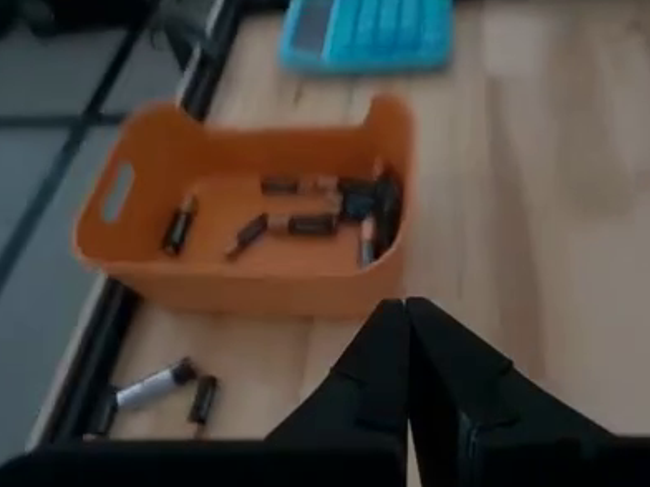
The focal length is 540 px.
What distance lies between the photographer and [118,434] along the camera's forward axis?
1.099 ft

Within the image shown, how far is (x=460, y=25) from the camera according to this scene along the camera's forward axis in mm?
490

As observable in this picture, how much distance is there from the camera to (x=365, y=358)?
3.05 inches

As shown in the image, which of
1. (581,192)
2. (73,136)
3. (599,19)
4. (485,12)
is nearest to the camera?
(581,192)

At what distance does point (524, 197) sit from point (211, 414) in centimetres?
25.4

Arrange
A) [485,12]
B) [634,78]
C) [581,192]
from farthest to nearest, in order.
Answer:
[485,12], [634,78], [581,192]

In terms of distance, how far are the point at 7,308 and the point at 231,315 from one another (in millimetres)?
1390

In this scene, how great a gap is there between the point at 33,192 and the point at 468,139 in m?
1.683

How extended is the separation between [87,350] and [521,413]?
0.345 meters

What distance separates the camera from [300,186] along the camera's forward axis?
0.408 metres

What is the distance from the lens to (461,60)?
46.4cm

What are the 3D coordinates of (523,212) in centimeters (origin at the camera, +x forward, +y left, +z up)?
(36.6, -13.7, 2.1)

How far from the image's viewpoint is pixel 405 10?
0.476 meters

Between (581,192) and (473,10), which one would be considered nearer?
(581,192)

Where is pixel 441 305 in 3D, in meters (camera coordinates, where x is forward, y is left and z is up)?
(0.340, -0.075, -0.039)

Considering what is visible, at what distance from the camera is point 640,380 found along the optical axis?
0.292m

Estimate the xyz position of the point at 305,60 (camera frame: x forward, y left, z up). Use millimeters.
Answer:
(473, 17, 162)

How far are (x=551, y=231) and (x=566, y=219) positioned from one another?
0.047 feet

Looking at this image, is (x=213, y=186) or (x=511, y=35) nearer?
(x=213, y=186)

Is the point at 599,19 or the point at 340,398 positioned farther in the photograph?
the point at 599,19

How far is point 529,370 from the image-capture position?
1.008 feet

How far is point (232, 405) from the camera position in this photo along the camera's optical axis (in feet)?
1.088

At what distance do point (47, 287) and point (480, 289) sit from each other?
1452mm
